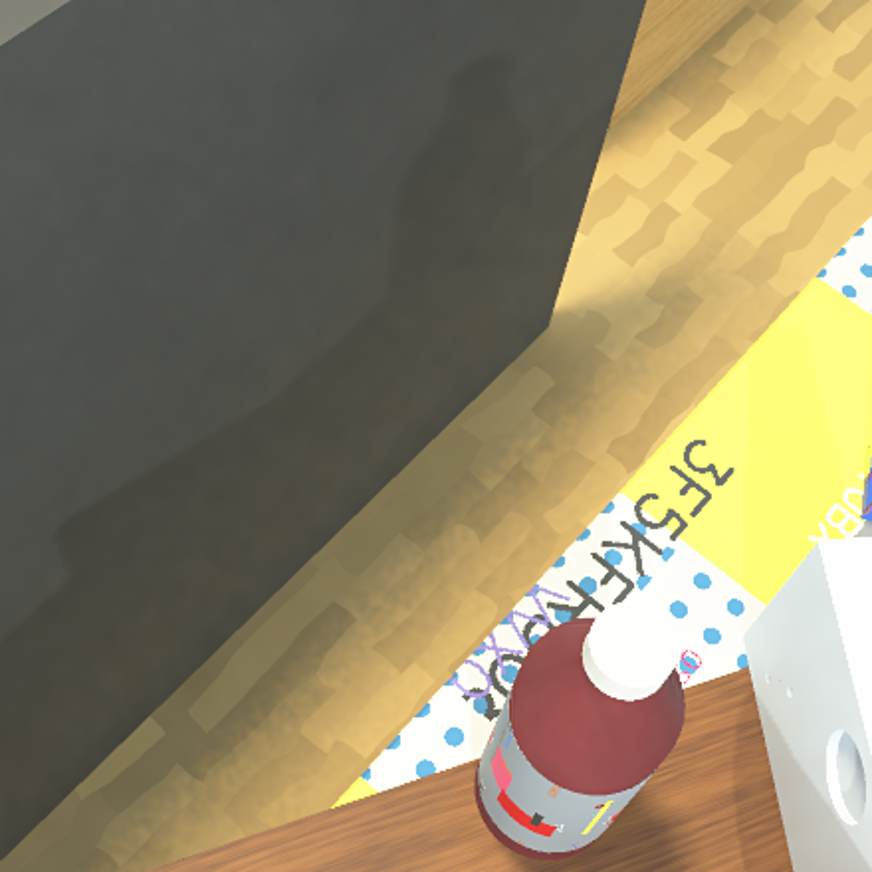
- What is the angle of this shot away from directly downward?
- 30°
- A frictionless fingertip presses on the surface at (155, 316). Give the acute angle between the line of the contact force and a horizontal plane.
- 0°
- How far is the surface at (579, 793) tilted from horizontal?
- 90°
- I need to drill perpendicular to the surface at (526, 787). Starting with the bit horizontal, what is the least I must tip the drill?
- 0°
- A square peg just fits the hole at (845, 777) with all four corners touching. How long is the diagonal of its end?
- 4 cm
